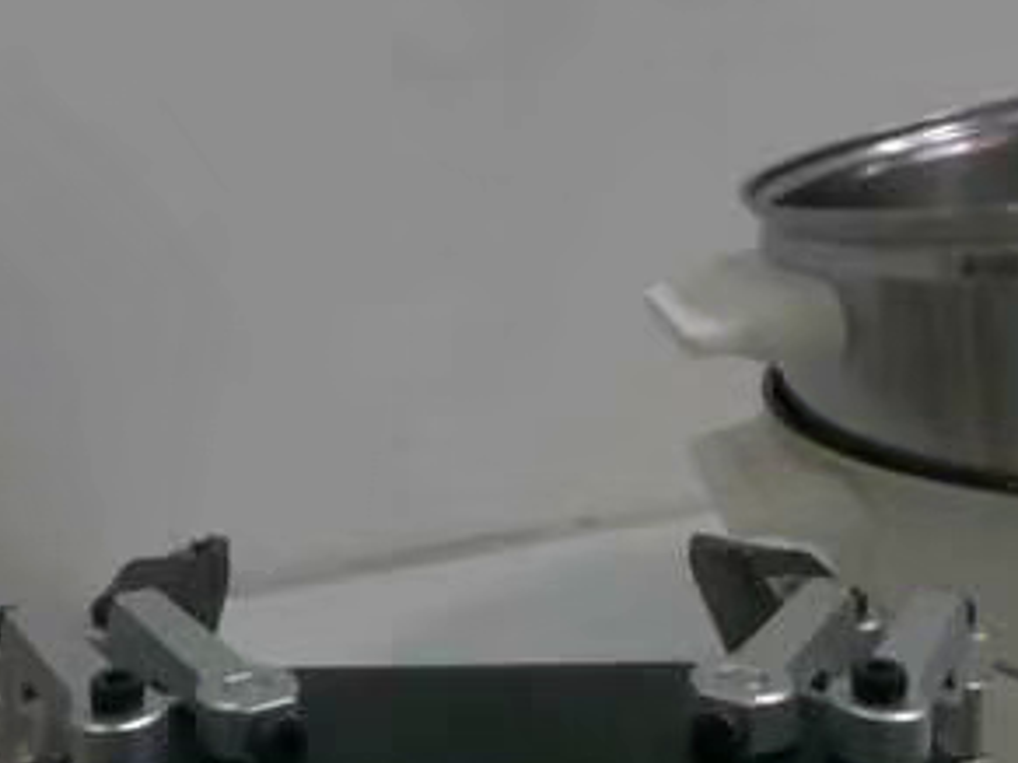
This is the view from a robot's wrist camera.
Okay, and how long is the handle near (753, 309)? [centimeters]
About 6.1 cm, I think.

